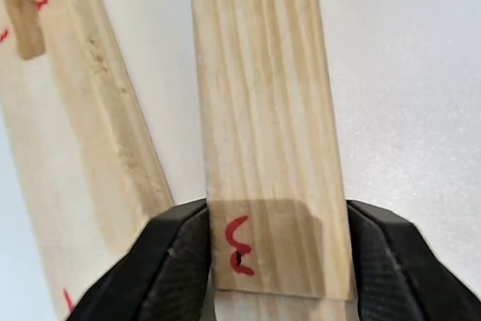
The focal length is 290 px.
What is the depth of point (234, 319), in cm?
8.7
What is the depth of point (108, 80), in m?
0.106
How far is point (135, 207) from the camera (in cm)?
9.7
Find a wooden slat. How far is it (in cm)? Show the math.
Pixel: (285, 280)
Endpoints: (208, 189), (340, 179)
Size in the image = √((340 - 208)² + (189 - 179)²) = 132 px
Real size ≈ 3.9 cm
Depth = focal length · real size / size in the image = 290 · 3.9 / 132 = 8.6 cm
